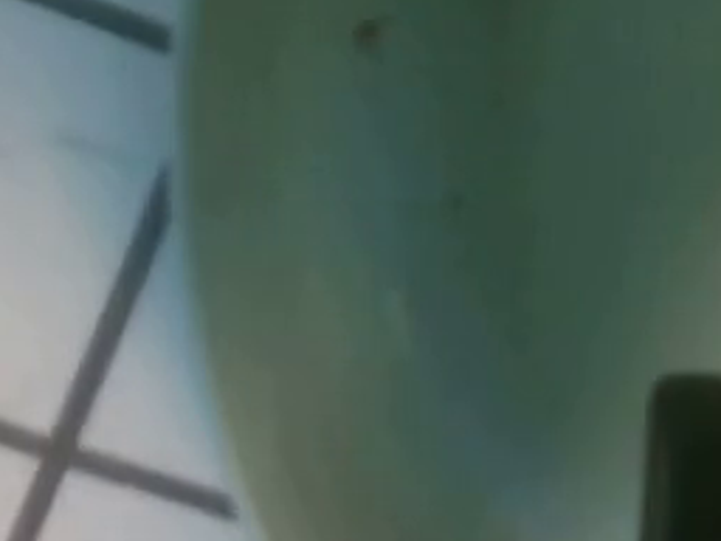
(1) What's the depth of the plate located at (485, 43) in this frame?
Solution: 15.6cm, roughly.
(2) Compute the depth of the spot at pixel (367, 474) in camera coordinates.
Solution: Roughly 16.5cm.
(3) Camera distance of the spot at pixel (606, 167)?
Solution: Close to 16.1cm.
(4) Checking: how far is the spot at pixel (277, 347) from my camera right now?
Solution: 15.9cm, roughly.
(5) Please report the distance between the lens and the spot at pixel (23, 164).
Solution: 16.5cm.
